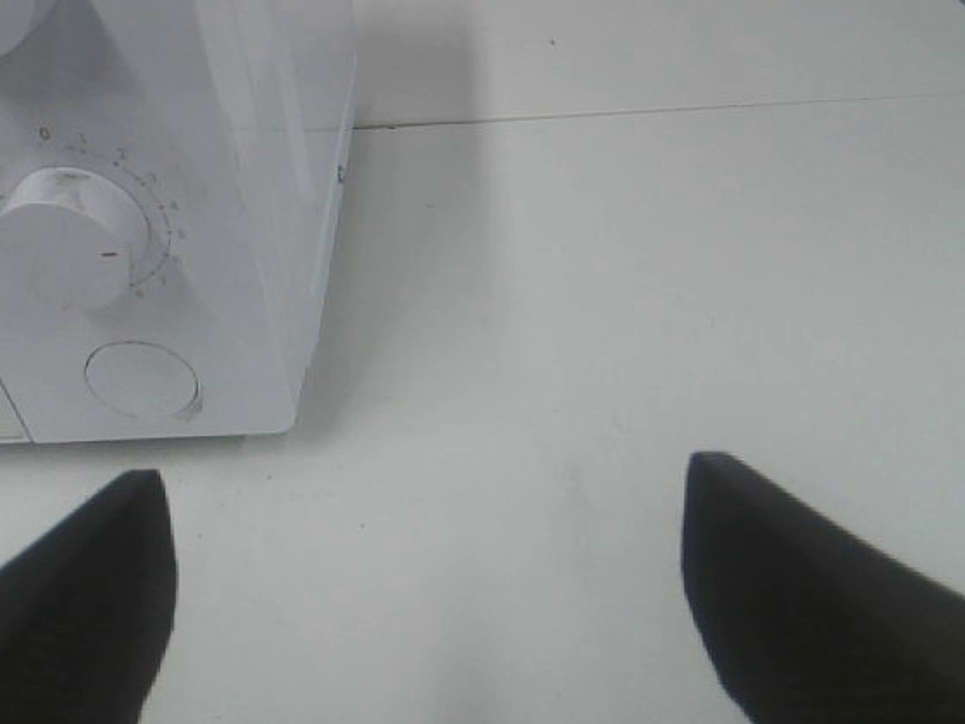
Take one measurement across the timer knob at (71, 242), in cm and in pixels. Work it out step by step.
True span: about 3.8 cm
Edge pixels: (43, 297), (106, 177)
Span in the image = sqrt((106 - 43)^2 + (297 - 177)^2) = 136 px
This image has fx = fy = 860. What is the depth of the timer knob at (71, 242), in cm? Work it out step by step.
Distance from the camera = focal length * true span / span in the image = 860 * 3.8 / 136 = 24.0 cm
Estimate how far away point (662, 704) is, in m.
0.242
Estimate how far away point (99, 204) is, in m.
0.227
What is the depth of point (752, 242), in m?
0.419
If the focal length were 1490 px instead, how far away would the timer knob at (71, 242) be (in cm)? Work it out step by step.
Distance from the camera = focal length * true span / span in the image = 1490 * 3.8 / 136 = 41.6 cm
